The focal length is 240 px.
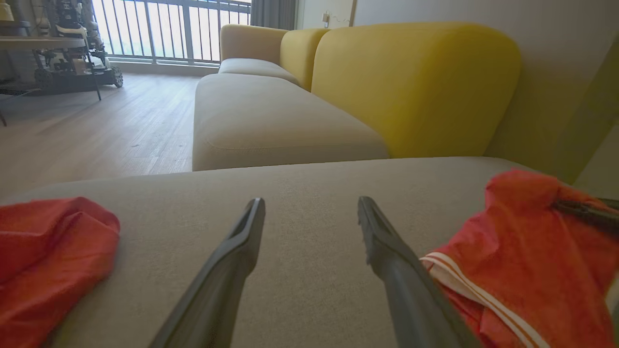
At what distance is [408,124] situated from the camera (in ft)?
2.292

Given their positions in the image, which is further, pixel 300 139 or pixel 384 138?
pixel 384 138

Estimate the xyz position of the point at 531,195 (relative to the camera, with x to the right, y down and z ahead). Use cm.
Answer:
(24.0, 2.9, 24.3)

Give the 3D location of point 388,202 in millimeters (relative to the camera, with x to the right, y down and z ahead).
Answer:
(112, 47, 327)

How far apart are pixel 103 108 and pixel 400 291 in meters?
2.154

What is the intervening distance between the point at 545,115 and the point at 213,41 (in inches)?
126.04

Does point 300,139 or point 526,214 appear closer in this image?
point 526,214

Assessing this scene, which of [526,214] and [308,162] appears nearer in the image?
[526,214]

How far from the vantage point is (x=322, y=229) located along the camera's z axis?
0.882 ft

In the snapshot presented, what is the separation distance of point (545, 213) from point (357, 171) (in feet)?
0.789

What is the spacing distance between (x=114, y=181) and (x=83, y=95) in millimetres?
2162

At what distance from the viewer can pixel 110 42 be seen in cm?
257.2

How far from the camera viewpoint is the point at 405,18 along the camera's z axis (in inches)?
43.32

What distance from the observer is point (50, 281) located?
0.160 metres

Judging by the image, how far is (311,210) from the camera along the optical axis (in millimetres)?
296

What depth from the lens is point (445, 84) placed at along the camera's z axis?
2.050 feet

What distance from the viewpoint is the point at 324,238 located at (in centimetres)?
25.7
